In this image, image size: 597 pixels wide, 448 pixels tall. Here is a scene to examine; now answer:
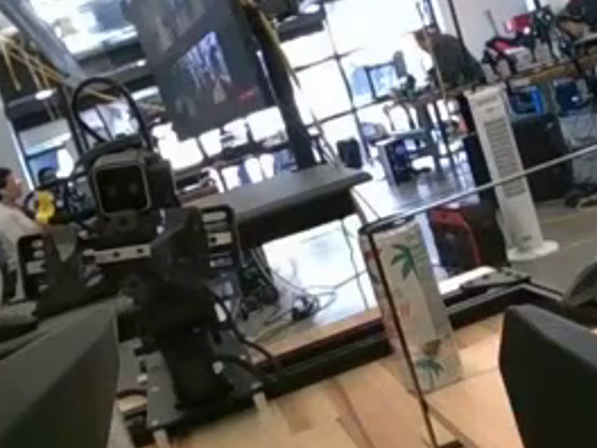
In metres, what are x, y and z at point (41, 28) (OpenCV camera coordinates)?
(-1.598, -1.216, 4.439)

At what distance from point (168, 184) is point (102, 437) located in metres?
0.549

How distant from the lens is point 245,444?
683mm

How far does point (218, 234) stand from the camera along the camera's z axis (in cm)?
61.1

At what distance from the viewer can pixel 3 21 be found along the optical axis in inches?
188.54

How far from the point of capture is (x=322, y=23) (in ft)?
17.050

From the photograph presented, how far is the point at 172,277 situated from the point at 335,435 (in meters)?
0.206

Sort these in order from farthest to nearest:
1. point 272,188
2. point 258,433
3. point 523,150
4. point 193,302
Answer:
point 523,150, point 272,188, point 193,302, point 258,433

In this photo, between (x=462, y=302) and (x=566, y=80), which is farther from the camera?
(x=566, y=80)

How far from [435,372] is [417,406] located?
35 mm

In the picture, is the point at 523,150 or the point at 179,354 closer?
the point at 179,354

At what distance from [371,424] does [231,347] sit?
0.247 meters

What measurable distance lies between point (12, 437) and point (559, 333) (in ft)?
0.220

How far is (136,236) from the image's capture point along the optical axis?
23.65 inches

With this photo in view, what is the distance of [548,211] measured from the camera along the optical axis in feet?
15.443

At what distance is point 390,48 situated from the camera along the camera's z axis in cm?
531.0

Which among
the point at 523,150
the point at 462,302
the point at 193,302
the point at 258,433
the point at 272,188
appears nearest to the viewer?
the point at 258,433

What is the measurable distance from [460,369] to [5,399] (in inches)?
25.39

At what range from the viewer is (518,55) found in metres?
5.052

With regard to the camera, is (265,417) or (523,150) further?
(523,150)

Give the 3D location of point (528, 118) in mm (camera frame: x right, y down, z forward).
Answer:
(1466, -680, 4818)

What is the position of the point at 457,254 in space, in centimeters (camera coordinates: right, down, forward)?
(82.4, 15.7, 391.4)

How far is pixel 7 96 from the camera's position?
500.2cm
